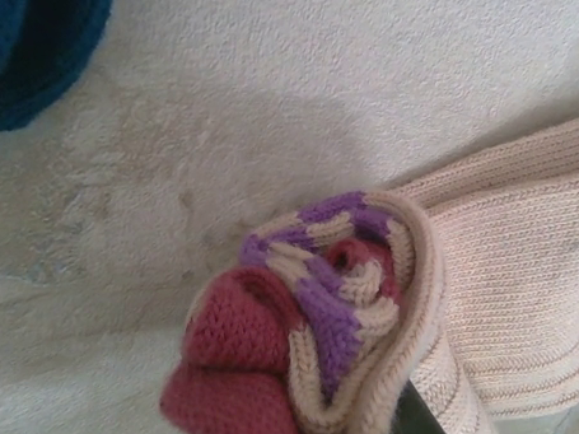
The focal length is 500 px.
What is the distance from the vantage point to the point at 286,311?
0.257ft

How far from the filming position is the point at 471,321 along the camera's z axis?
0.389 feet

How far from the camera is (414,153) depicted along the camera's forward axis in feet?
0.368

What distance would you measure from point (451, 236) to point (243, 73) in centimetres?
5.8

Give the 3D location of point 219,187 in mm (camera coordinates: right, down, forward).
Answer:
(-14, -6, 99)

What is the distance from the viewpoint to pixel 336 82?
3.89 inches

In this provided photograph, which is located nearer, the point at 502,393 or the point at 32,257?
the point at 32,257

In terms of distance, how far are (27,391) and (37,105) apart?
0.059 m

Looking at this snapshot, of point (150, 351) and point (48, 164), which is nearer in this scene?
point (48, 164)

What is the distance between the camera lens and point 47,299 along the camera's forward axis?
95 millimetres

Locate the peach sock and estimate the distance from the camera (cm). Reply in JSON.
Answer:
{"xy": [522, 239], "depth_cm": 11.2}

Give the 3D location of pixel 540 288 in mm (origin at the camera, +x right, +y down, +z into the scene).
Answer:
(60, 17, 115)

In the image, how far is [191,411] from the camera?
0.064 metres

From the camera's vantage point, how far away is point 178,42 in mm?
86

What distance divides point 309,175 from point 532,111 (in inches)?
2.42

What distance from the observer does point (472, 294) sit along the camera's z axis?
0.116m

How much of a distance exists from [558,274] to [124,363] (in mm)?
99
